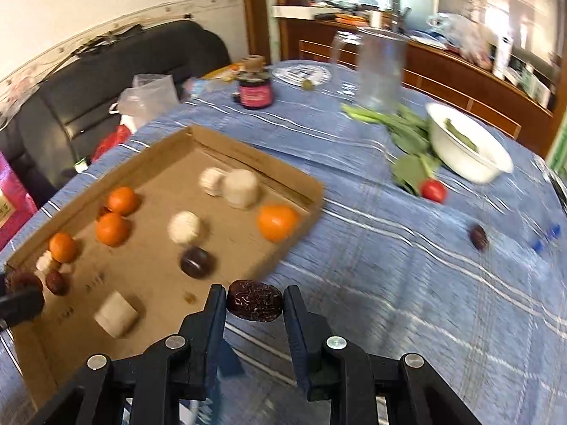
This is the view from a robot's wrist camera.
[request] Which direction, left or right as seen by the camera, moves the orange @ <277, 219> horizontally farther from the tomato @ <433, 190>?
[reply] left
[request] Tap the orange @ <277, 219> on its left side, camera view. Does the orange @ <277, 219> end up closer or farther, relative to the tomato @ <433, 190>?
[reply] closer
